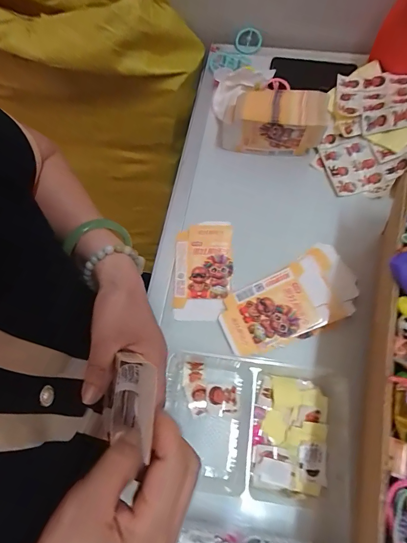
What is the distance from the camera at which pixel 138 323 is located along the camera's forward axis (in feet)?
0.933

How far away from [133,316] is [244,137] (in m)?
0.352

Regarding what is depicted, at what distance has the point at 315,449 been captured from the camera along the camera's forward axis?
36.8 centimetres

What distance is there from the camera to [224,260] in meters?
0.468

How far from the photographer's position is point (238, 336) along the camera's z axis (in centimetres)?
42.4

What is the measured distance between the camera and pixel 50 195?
1.145ft

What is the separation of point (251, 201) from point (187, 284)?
25.1 centimetres

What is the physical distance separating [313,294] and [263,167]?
25.5 centimetres

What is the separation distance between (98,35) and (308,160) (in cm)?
39.5

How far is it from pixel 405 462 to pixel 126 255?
30.9 cm

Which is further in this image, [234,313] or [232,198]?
[232,198]

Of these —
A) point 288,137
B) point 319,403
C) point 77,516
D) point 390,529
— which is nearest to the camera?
point 77,516

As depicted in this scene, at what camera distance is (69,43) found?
1.753 ft

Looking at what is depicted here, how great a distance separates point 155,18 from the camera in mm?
525

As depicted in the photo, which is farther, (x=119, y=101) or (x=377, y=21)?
(x=119, y=101)

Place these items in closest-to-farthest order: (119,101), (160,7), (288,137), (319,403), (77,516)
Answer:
(77,516) → (319,403) → (288,137) → (160,7) → (119,101)

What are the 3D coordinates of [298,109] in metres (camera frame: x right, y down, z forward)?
(0.146, -0.248, 0.497)

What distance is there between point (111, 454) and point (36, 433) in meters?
0.094

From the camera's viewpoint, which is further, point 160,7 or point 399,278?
point 160,7

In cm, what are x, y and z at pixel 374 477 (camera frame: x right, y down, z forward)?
(14.3, 17.2, 27.0)

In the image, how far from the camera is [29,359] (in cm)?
25.5

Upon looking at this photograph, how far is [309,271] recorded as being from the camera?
0.441m

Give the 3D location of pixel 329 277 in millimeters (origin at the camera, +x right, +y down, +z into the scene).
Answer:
(168, 8, 434)
